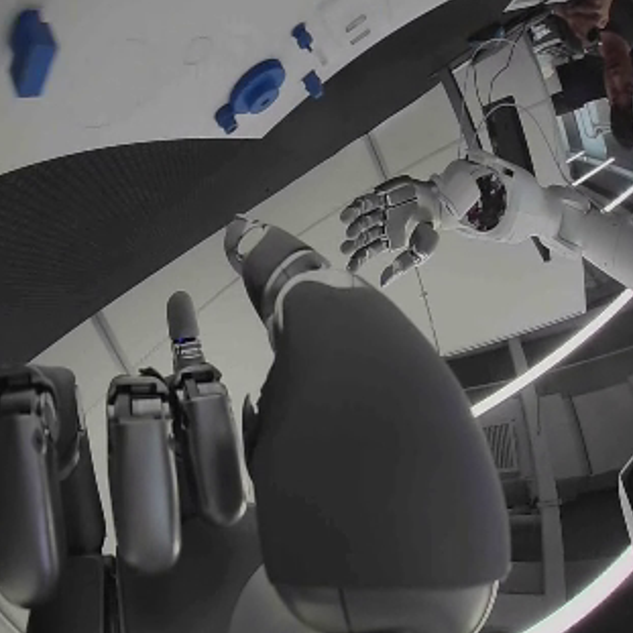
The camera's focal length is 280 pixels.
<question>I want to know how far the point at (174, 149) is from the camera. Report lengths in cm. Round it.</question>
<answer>Roughly 27cm from the viewpoint.</answer>
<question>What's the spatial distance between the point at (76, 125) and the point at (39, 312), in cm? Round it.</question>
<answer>Around 37cm, point to point.</answer>
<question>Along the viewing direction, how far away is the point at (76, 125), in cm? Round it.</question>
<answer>Around 12cm.</answer>
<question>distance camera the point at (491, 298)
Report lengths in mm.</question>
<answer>Close to 1601mm.</answer>
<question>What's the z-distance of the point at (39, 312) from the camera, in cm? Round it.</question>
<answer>Estimated at 31cm.</answer>
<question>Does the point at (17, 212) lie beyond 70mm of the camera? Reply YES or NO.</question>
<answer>YES.</answer>
